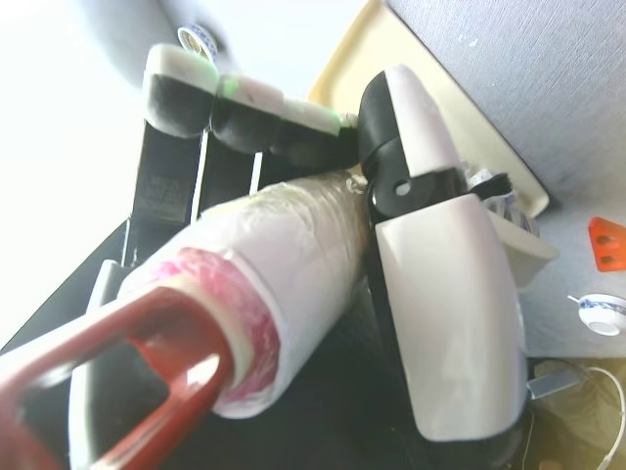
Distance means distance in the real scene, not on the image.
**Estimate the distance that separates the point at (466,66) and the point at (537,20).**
4.1 cm

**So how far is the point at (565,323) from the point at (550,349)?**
10.3 cm

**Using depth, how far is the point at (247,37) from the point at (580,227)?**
29.9 cm

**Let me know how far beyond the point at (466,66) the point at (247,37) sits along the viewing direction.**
9.2 cm

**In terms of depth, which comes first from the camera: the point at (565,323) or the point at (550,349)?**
the point at (565,323)

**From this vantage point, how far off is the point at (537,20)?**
12.9 cm

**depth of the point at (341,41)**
20.5 cm

